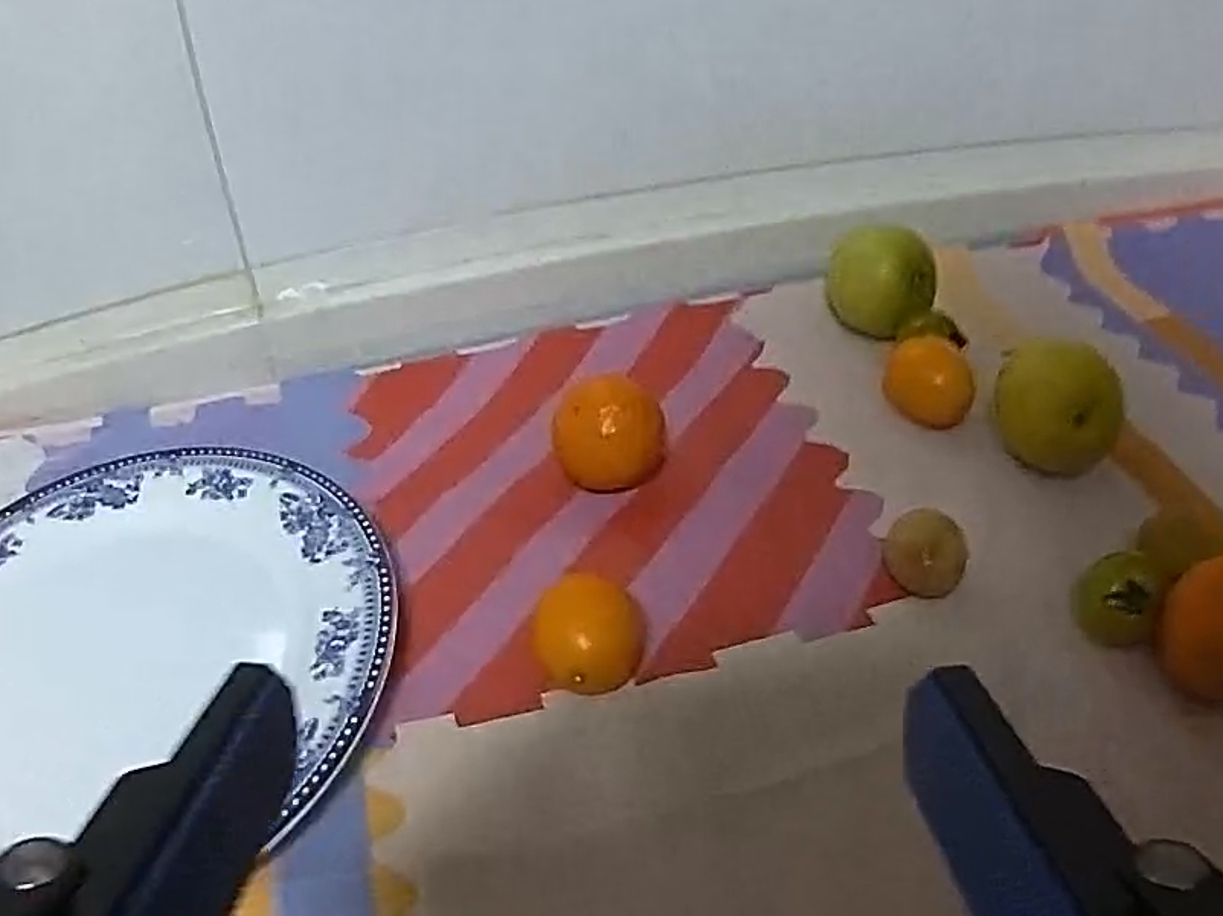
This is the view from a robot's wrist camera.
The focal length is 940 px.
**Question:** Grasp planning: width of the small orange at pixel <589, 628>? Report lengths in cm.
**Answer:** Just about 3.1 centimeters.

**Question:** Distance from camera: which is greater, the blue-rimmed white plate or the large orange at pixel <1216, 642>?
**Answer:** Farther: the blue-rimmed white plate

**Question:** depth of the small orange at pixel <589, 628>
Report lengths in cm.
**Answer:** Around 25.7 centimeters.

